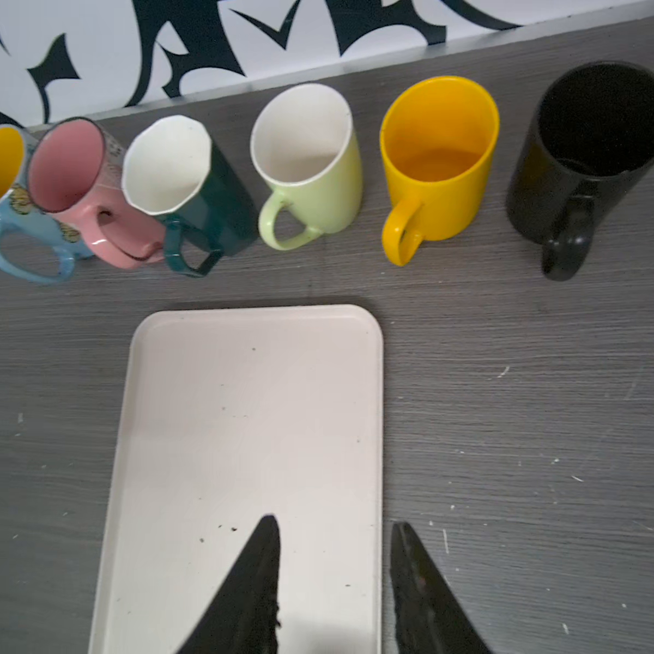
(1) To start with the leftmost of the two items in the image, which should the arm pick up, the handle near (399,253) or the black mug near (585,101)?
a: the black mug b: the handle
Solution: b
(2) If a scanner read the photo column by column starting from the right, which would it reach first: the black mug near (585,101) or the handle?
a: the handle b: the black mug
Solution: b
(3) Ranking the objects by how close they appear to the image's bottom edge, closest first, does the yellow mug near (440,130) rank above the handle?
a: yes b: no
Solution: b
